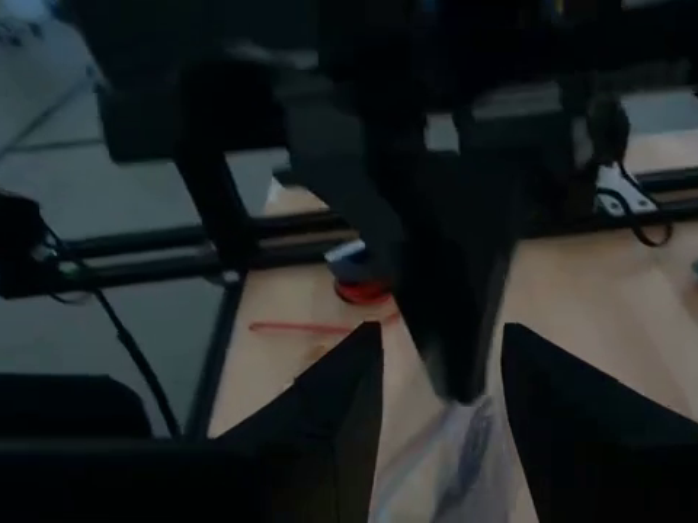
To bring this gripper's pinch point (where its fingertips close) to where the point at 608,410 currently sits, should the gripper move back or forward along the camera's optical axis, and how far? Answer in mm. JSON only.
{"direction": "back", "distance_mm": 47}

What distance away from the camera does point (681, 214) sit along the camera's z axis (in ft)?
1.533

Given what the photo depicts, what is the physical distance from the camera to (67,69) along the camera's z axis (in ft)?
12.682

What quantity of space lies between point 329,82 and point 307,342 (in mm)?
358

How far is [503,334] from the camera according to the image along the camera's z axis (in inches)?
3.67

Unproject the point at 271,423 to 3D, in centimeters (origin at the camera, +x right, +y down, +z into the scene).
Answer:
(-1.0, 2.2, 6.4)

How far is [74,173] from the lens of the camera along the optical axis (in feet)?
8.125

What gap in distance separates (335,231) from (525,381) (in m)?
0.476

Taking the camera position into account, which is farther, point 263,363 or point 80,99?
point 80,99

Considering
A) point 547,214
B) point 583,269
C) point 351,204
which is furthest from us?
point 547,214

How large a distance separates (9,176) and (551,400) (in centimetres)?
306.4

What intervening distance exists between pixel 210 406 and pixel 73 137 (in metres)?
2.937

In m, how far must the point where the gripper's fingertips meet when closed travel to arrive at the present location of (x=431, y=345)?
0.017

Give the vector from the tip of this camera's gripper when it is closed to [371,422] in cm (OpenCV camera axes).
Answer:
(-1.7, 1.0, -2.2)

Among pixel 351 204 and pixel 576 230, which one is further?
pixel 576 230

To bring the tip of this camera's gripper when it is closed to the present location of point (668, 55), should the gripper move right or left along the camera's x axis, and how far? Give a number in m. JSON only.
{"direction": "right", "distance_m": 0.039}

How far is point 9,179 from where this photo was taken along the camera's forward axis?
99.71 inches

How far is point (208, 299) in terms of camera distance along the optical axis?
54.3 centimetres

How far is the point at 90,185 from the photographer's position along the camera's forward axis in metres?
2.354

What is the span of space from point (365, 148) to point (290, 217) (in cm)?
46.9

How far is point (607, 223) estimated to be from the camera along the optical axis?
1.566 ft

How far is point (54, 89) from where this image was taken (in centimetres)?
355.6

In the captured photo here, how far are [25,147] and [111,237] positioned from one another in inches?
108.86

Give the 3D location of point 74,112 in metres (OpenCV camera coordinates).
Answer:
(-1.724, -0.942, 3.141)

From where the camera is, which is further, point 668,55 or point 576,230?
point 576,230

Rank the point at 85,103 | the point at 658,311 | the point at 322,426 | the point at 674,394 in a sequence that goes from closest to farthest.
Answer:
the point at 322,426 → the point at 674,394 → the point at 658,311 → the point at 85,103

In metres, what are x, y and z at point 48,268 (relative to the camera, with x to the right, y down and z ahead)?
(-0.337, 0.008, 0.563)
